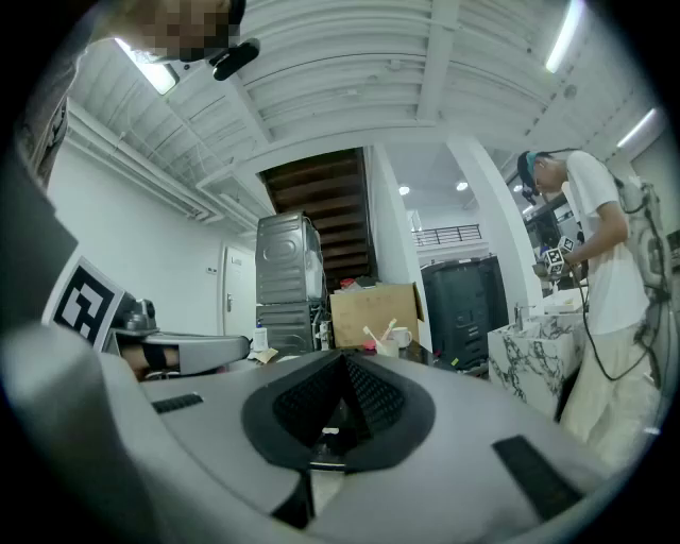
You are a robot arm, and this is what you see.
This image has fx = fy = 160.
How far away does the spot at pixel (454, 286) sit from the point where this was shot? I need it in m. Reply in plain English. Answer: From the lens, the spot at pixel (454, 286) is about 1.149 meters away.
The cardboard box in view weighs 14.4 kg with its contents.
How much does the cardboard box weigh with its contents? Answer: 14.4 kg
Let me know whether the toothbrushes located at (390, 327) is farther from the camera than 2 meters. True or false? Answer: false
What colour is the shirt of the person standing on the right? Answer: The person's shirt is white.
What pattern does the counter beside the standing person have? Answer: Dark marble-like veins on white
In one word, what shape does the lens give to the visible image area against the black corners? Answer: Round
